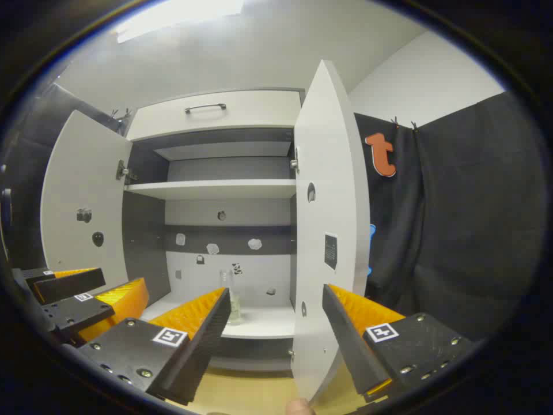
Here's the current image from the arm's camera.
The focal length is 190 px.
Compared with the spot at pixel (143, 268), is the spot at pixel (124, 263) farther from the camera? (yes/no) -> No.
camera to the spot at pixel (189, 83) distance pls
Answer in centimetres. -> Maybe 126.3 centimetres.
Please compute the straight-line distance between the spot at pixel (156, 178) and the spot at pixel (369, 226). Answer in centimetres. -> approx 68.3 centimetres
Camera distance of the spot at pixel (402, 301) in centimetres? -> Close to 81.8 centimetres.
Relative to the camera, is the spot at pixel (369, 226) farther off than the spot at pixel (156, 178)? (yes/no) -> No.
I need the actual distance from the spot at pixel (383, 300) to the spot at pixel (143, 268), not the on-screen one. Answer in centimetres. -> Just about 118.9 centimetres.
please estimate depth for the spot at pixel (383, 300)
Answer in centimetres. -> It's about 82.5 centimetres away.
